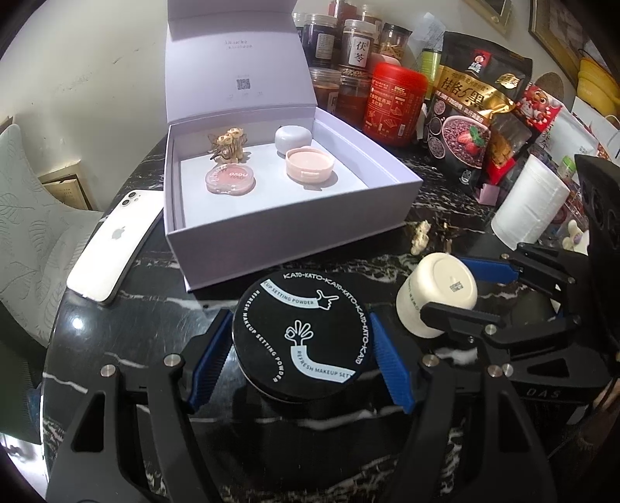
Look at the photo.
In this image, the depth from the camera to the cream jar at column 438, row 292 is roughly 12.9 cm.
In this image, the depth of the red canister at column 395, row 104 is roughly 32.8 cm.
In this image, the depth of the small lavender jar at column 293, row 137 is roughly 28.1 cm.
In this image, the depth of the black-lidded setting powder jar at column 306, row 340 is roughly 9.7 cm.
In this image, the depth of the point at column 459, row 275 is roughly 13.9 cm.
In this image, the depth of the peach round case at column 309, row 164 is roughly 26.0 cm.
